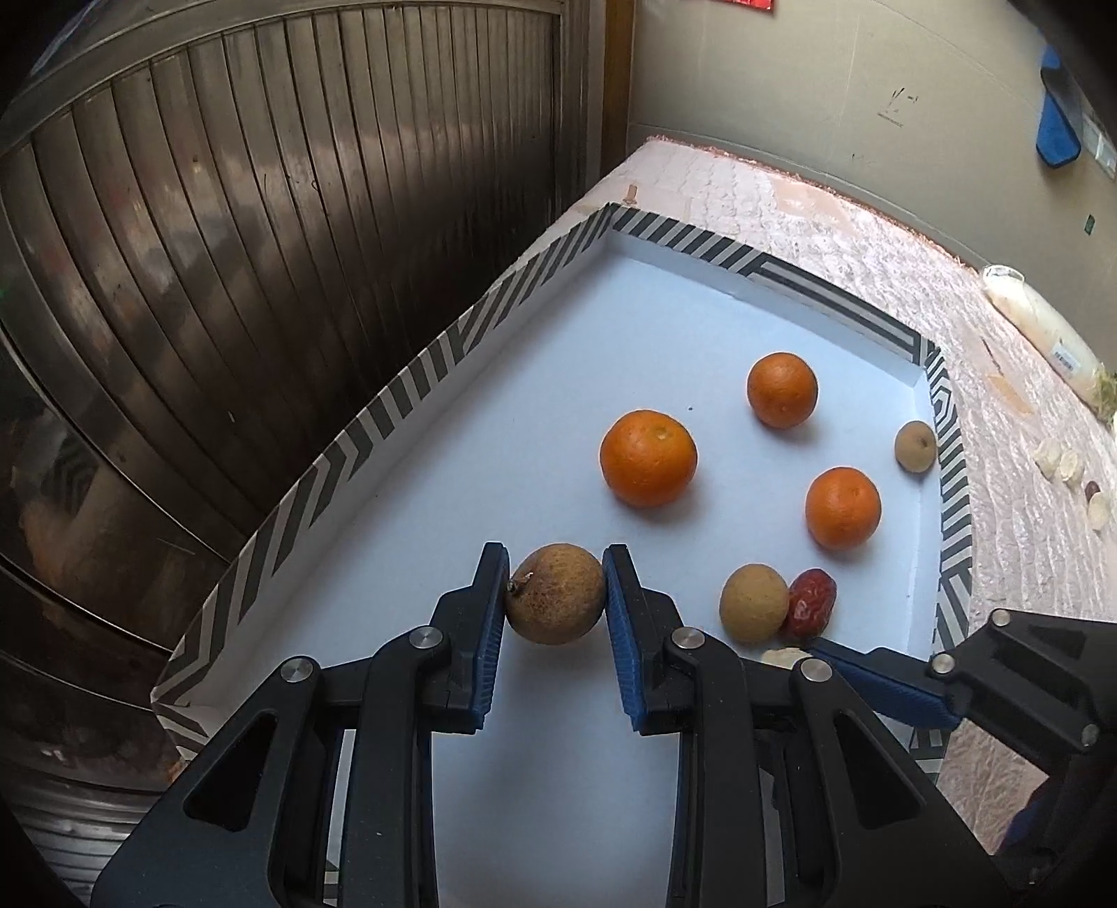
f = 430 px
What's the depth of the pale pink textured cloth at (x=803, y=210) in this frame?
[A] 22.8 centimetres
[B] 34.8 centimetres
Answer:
B
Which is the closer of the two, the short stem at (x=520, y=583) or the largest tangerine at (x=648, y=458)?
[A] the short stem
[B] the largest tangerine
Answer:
A
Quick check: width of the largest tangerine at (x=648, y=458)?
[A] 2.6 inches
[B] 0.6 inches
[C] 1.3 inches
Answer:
C
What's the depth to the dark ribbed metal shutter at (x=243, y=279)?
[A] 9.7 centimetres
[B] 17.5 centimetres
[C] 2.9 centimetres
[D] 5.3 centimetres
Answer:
B
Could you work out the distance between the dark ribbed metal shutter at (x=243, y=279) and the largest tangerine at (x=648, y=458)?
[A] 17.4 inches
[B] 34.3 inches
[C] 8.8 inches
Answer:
C
